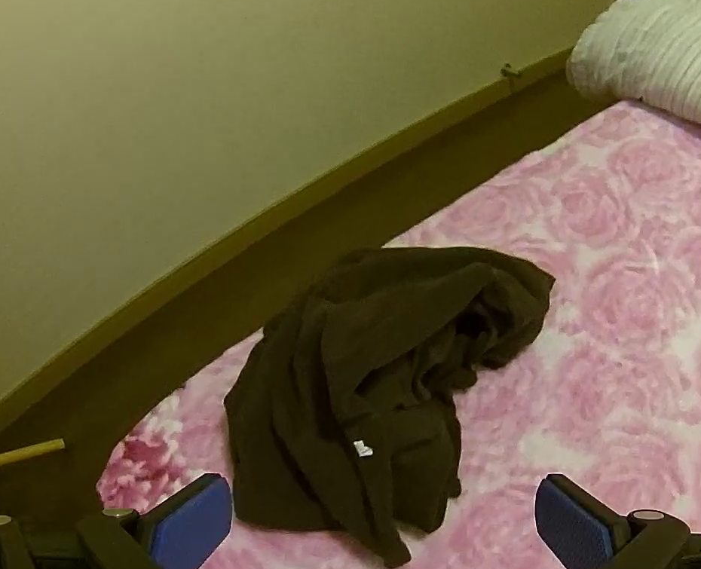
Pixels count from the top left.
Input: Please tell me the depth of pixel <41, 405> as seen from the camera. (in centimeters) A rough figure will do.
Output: 177 centimeters
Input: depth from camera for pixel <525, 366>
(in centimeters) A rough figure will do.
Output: 53 centimeters
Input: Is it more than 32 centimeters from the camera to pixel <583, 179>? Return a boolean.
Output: true
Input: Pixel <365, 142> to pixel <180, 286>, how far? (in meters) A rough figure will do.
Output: 0.88 meters
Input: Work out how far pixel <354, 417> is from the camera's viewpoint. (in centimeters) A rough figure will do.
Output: 43 centimeters
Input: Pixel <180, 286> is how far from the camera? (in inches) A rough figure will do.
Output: 76 inches
